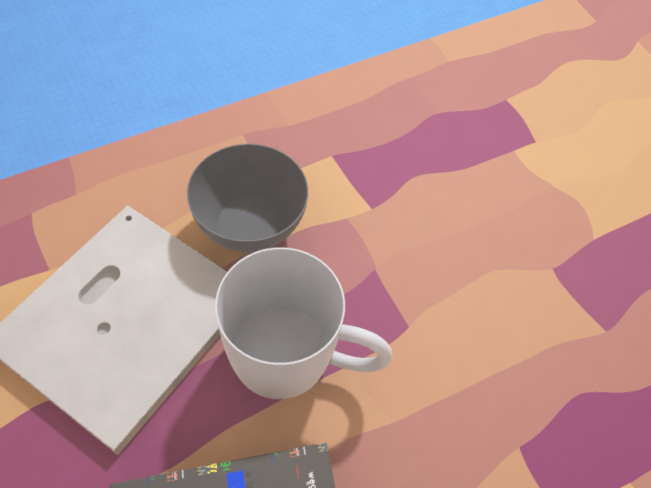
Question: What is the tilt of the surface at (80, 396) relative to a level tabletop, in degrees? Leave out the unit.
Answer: 0

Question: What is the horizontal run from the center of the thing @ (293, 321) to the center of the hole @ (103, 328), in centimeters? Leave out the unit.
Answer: 12.8

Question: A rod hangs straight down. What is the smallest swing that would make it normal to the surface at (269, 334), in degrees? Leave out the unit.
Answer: 0

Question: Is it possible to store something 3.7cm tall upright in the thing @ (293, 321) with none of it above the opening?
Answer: yes

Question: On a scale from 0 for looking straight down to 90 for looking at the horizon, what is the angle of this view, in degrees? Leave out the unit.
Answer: 32

